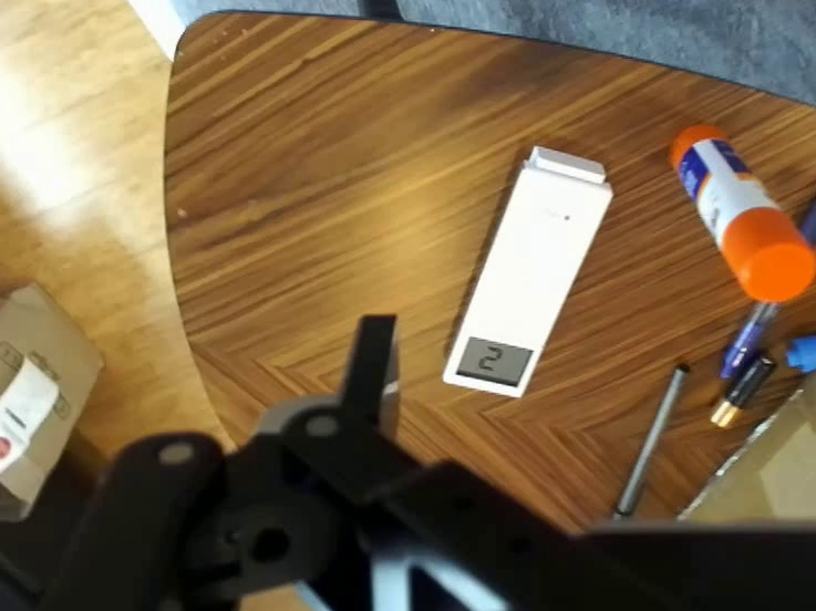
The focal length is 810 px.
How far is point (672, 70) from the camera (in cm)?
35.7
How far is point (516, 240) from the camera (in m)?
0.382
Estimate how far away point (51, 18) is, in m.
1.271
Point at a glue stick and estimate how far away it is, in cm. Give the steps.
Pixel: (767, 254)
Opposite edges: (711, 233), (766, 195)
Apparent size = sqrt((766 - 711)^2 + (233 - 195)^2) = 67 px
Actual size ≈ 2.4 cm
Distance = focal length * actual size / apparent size = 810 * 2.4 / 67 = 29.0 cm
